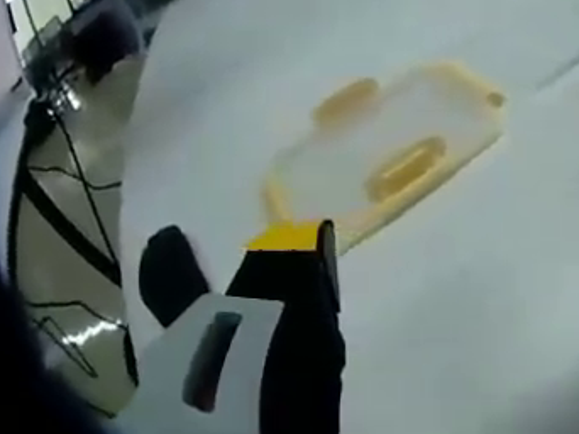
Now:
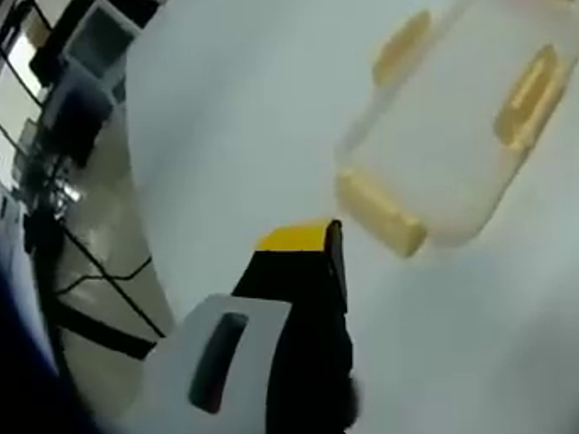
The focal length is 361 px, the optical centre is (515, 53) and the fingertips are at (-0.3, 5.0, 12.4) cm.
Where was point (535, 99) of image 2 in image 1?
[412, 176]
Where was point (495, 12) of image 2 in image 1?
[427, 94]
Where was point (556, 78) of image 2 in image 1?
[440, 165]
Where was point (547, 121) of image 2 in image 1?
[426, 195]
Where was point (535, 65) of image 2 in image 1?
[416, 150]
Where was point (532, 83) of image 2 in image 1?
[408, 164]
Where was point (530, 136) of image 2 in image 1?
[400, 204]
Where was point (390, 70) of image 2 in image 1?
[331, 117]
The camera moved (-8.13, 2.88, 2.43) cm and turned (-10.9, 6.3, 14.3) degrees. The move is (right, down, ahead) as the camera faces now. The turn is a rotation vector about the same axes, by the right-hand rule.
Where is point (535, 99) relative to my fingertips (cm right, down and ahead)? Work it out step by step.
Same point in image 1: (412, 176)
Lens distortion: small
Without the rotation = (412, 176) rotated by (10.9, -6.3, -14.3) degrees = (400, 132)
Disparity in x = 400 - 535 = -135 px
Pixels from centre = 400 - 515 = -115 px
Depth = (focal length * move right - pixels from centre * move ahead) / disparity = (361 * (-8.13) - (-115) * 2.43) / (-135) = (-2934.93 - (-279.45)) / (-135) = -2655.48 / (-135) = 19.7 cm
Right of the camera = (x - centre x) * depth / focal length = (535 - 515) * 19.7 / 361 = 1.1 cm
Down from the camera = (y - centre y) * depth / focal length = (99 - 53) * 19.7 / 361 = 2.5 cm
Offset = (right, down, depth) - fingertips = (1.1, 2.5, 19.7) - (-0.3, 5.0, 12.4) = (1.4, -2.5, 7.3) cm
Would the fingertips close on that exact spot? no
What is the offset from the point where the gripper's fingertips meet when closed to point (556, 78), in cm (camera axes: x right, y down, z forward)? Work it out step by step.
Same point in image 1: (440, 165)
Lens distortion: small
Without the rotation = (440, 165) rotated by (10.9, -6.3, -14.3) degrees = (423, 115)
Disparity in x = 423 - 556 = -133 px
Pixels from centre = 423 - 515 = -92 px
Depth = (focal length * move right - pixels from centre * move ahead) / disparity = (361 * (-8.13) - (-92) * 2.43) / (-133) = (-2934.93 - (-223.56)) / (-133) = -2711.37 / (-133) = 20.4 cm
Right of the camera = (x - centre x) * depth / focal length = (556 - 515) * 20.4 / 361 = 2.3 cm
Down from the camera = (y - centre y) * depth / focal length = (78 - 53) * 20.4 / 361 = 1.4 cm
Offset = (right, down, depth) - fingertips = (2.3, 1.4, 20.4) - (-0.3, 5.0, 12.4) = (2.6, -3.6, 8.0) cm
Would the fingertips close on that exact spot? no
